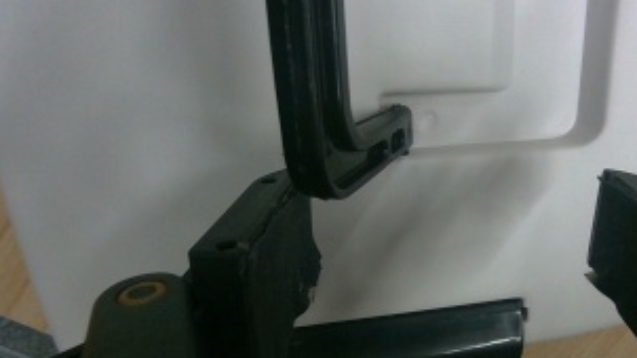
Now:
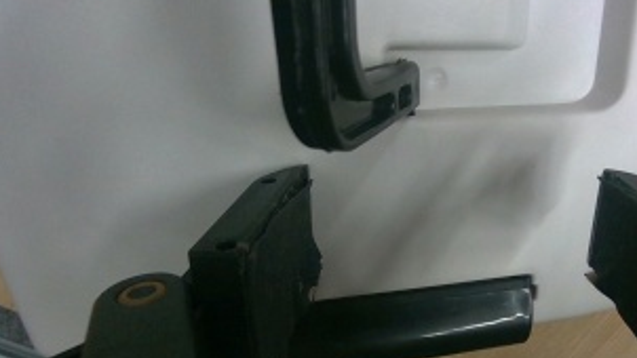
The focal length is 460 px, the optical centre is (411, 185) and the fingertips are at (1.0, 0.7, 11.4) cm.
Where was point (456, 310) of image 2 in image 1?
[451, 332]
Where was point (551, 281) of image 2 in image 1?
[542, 302]
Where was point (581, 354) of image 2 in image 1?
out of view
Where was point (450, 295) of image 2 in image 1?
[445, 318]
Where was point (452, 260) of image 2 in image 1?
[447, 282]
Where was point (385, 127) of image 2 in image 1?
[379, 171]
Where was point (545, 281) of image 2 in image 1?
[536, 303]
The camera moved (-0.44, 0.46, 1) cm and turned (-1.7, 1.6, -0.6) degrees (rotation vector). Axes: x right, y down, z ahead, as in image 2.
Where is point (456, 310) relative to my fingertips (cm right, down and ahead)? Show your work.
In image 1: (451, 332)
Lens distortion: small
With the camera's turn undone = (451, 332) rotated by (1.7, -1.6, 0.6) degrees = (436, 317)
Disparity in x = 436 - 456 = -20 px
Pixels from centre = 436 - 411 = 25 px
Depth = (focal length × move right - pixels from centre × move ahead) / disparity = (460 × (-0.44) - 25 × 1) / (-20) = (-202.4 - 25) / (-20) = -227.4 / (-20) = 11.4 cm
Right of the camera = (x - centre x) × depth / focal length = (456 - 411) × 11.4 / 460 = 1.1 cm
Down from the camera = (y - centre y) × depth / focal length = (310 - 185) × 11.4 / 460 = 3.1 cm
From the fingertips = (right, down, depth) - fingertips = (1.1, 3.1, 11.4) - (1.0, 0.7, 11.4) = (0.1, 2.4, 0.0) cm
Between the fingers? no
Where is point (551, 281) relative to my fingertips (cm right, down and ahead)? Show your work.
In image 1: (542, 302)
Lens distortion: small
With the camera's turn undone = (542, 302) rotated by (1.7, -1.6, 0.6) degrees = (526, 288)
Disparity in x = 526 - 551 = -25 px
Pixels from centre = 526 - 411 = 115 px
Depth = (focal length × move right - pixels from centre × move ahead) / disparity = (460 × (-0.44) - 115 × 1) / (-25) = (-202.4 - 115) / (-25) = -317.4 / (-25) = 12.7 cm
Right of the camera = (x - centre x) × depth / focal length = (551 - 411) × 12.7 / 460 = 3.9 cm
Down from the camera = (y - centre y) × depth / focal length = (281 - 185) × 12.7 / 460 = 2.7 cm
From the fingertips = (right, down, depth) - fingertips = (3.9, 2.7, 12.7) - (1.0, 0.7, 11.4) = (2.9, 2.0, 1.3) cm
Between the fingers? no
